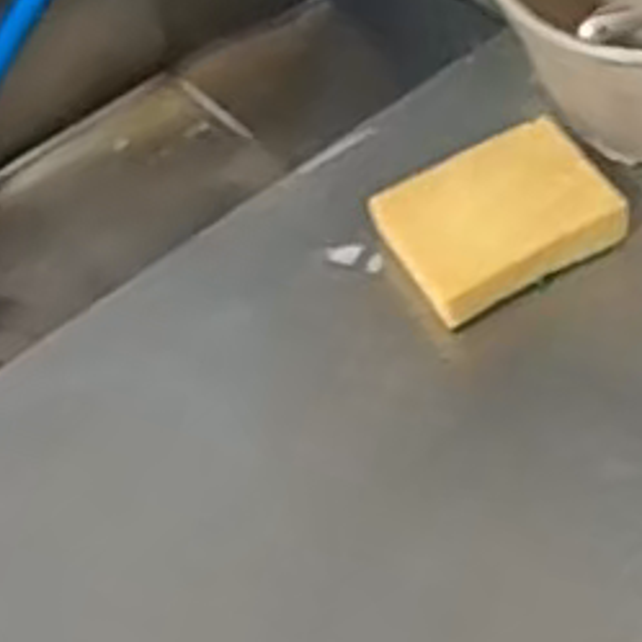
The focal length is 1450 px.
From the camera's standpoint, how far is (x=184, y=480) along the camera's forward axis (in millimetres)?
654

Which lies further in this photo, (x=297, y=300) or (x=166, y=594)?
(x=297, y=300)

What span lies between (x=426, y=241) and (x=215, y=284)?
0.11 meters

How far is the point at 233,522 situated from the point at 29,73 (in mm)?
743

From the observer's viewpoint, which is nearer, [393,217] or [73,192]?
[393,217]

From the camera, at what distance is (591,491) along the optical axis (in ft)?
1.99

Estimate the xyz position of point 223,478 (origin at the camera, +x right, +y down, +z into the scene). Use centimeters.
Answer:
(-4.2, 6.8, 65.1)

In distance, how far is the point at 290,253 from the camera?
715mm

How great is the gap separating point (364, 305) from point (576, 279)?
0.10m

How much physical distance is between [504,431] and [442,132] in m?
0.18

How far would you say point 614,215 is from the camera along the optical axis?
26.22 inches

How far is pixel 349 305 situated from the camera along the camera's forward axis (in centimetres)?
68.8

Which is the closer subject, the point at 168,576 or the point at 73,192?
the point at 168,576

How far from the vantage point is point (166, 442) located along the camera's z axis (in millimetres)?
665

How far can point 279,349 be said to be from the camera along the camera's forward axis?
0.68 m

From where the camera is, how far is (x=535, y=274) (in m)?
0.67

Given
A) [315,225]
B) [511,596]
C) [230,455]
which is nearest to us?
[511,596]

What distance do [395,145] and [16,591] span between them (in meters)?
0.28

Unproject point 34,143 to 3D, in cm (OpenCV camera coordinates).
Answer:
(-25.4, -16.0, 132.9)

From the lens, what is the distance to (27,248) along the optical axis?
129.4cm

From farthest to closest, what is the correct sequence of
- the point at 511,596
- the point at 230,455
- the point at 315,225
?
the point at 315,225 > the point at 230,455 > the point at 511,596

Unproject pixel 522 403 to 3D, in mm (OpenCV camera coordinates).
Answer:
(88, 36, 635)

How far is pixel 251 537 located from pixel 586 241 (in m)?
0.20
